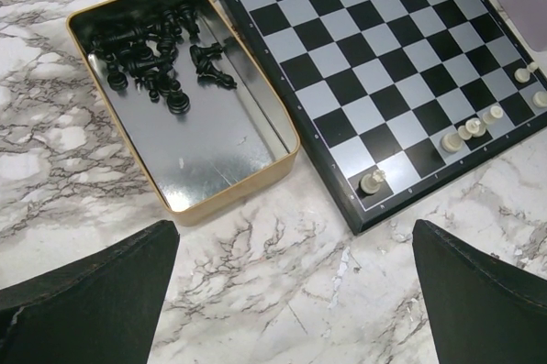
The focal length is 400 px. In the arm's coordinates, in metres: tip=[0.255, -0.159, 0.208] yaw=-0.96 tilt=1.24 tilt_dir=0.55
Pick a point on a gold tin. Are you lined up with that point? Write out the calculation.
Gold tin: pixel (213, 153)
Where the gripper would land if it went straight down: (261, 284)
Error right in the image ≈ -0.047 m
Error up in the image ≈ 0.110 m
Image right, in the arm's axes = (cos(yaw), sin(yaw)) = (cos(-0.96), sin(-0.96)) = (0.574, -0.819)
Image up, in the arm's axes = (-sin(yaw), cos(yaw)) = (0.819, 0.574)
Move = error right × image right + error up × image up = -0.047 × (0.574, -0.819) + 0.110 × (0.819, 0.574) = (0.063, 0.102) m
Target = tip + move = (0.255, -0.159) + (0.063, 0.102) = (0.318, -0.057) m
Length of the move = √(0.063² + 0.102²) = 0.120 m
Lined up (within 0.02 m)? 0.120 ≥ 0.02, so no
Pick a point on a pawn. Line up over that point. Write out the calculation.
Pawn: pixel (524, 72)
Where the gripper would land if it went straight down: (261, 284)
Error right in the image ≈ 0.268 m
Error up in the image ≈ 0.217 m
Image right, in the arm's axes = (cos(yaw), sin(yaw)) = (cos(-0.96), sin(-0.96)) = (0.574, -0.819)
Image up, in the arm's axes = (-sin(yaw), cos(yaw)) = (0.819, 0.574)
Move = error right × image right + error up × image up = 0.268 × (0.574, -0.819) + 0.217 × (0.819, 0.574) = (0.332, -0.095) m
Target = tip + move = (0.255, -0.159) + (0.332, -0.095) = (0.587, -0.254) m
Length of the move = √(0.332² + (-0.095)²) = 0.345 m
Lined up before moving (within 0.02 m)? 0.345 ≥ 0.02, so no
